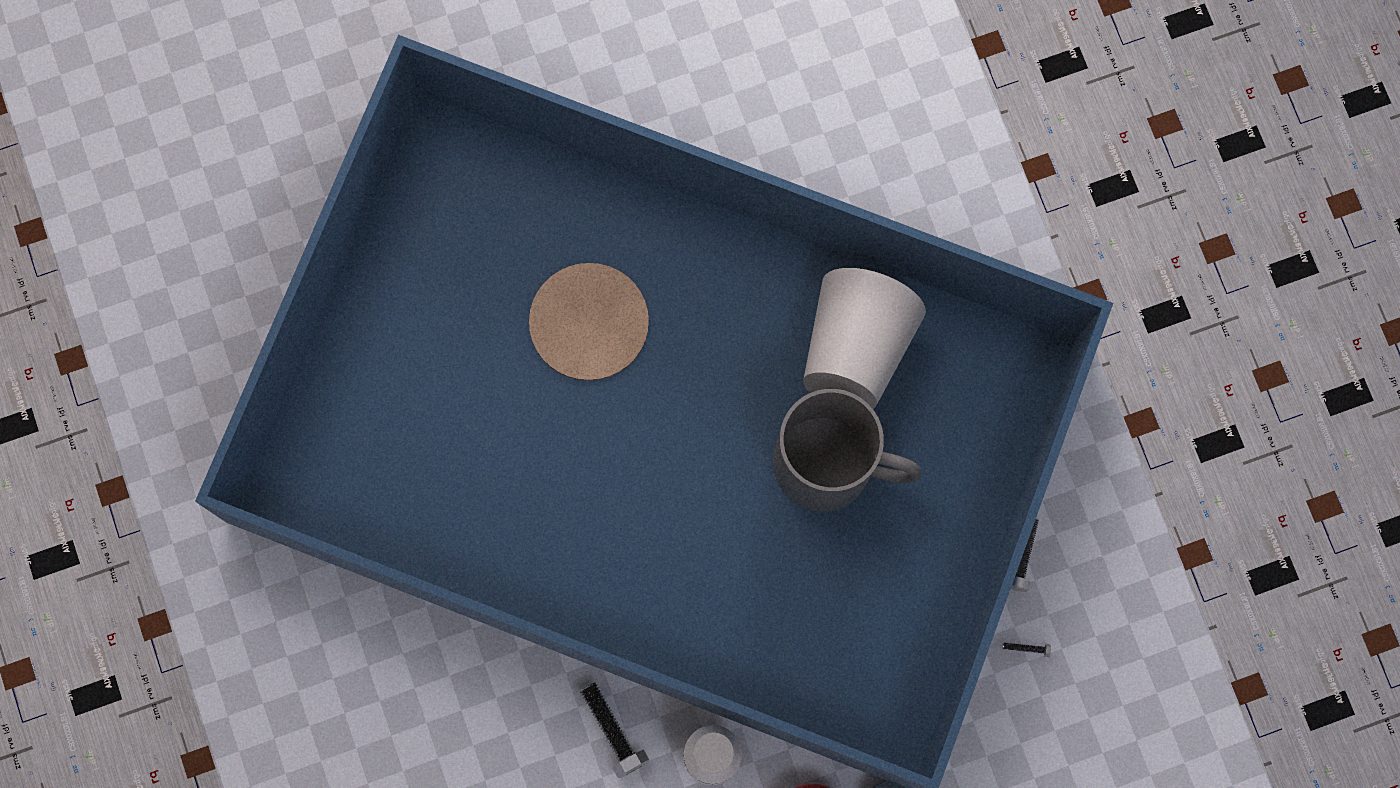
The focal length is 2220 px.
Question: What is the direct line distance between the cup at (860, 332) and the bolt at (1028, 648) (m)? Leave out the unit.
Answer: 0.3

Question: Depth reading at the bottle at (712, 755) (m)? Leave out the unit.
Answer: 1.7

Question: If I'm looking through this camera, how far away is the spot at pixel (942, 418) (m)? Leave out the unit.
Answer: 1.8

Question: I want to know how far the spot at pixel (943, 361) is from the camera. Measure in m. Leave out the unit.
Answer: 1.8

